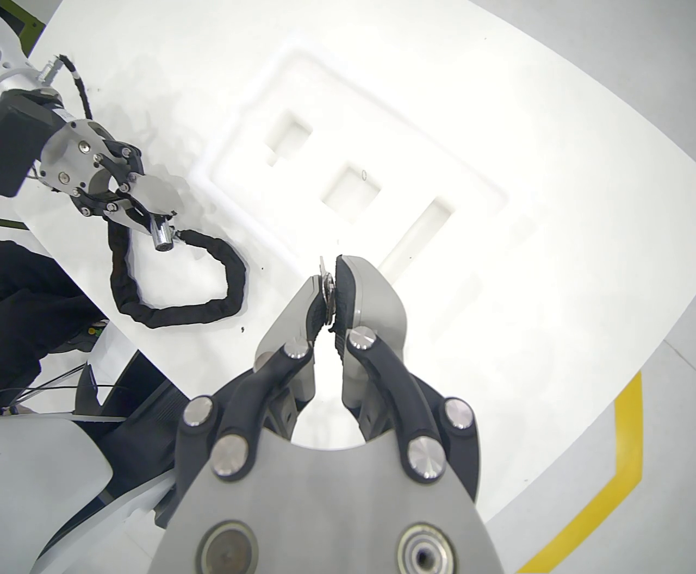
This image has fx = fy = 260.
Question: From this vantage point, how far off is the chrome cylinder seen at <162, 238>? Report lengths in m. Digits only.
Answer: 0.295

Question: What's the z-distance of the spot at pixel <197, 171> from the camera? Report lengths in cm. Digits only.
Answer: 29.1

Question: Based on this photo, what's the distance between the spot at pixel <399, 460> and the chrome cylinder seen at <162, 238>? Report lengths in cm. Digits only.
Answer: 33.4

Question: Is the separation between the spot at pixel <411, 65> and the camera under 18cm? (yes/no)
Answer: No.

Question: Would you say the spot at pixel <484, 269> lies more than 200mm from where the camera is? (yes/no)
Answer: Yes.

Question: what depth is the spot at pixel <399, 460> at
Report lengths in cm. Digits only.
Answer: 5.8

